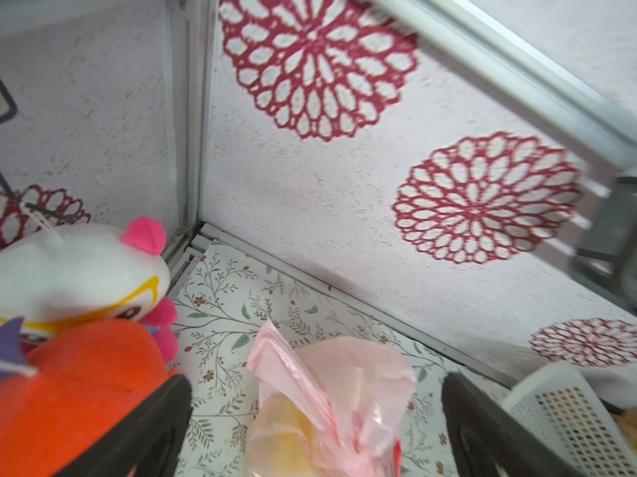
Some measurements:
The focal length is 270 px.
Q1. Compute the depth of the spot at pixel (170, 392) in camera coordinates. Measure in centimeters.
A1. 8.2 cm

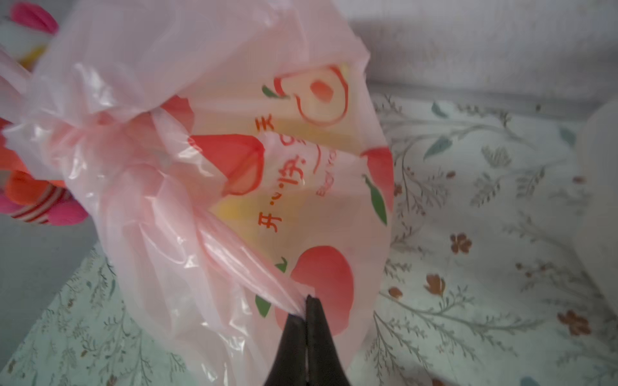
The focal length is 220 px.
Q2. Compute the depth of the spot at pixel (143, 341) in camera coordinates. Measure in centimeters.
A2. 26.8 cm

